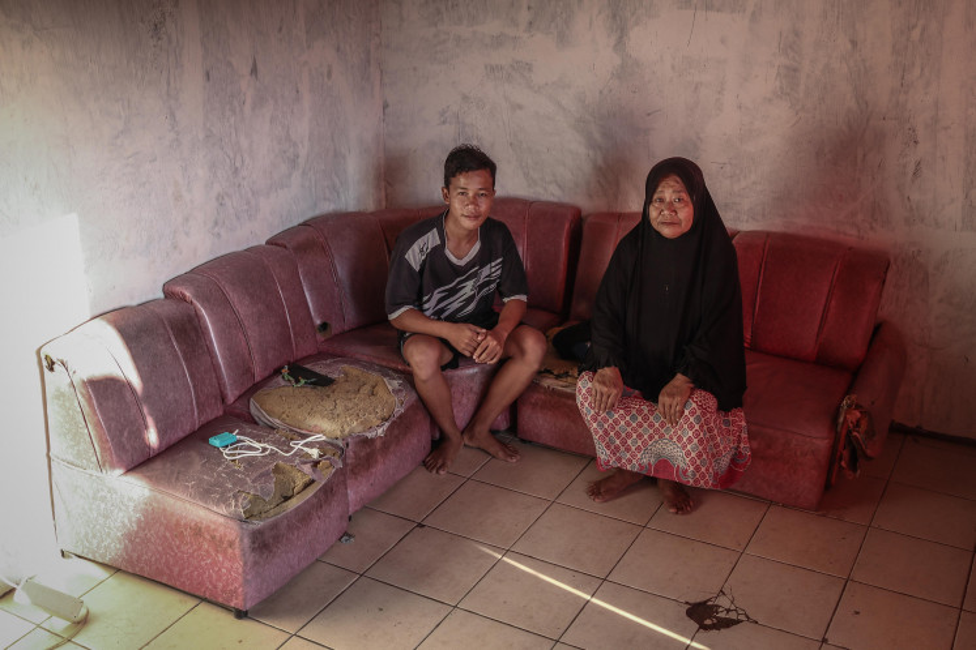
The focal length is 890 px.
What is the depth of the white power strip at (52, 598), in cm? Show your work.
Endpoints: (17, 586), (87, 616)
Real size ≈ 24.5 cm
Size in the image = sqrt((87 - 17)^2 + (616 - 586)^2) = 76 px
Distance from the camera = focal length * real size / size in the image = 890 * 24.5 / 76 = 286.9 cm
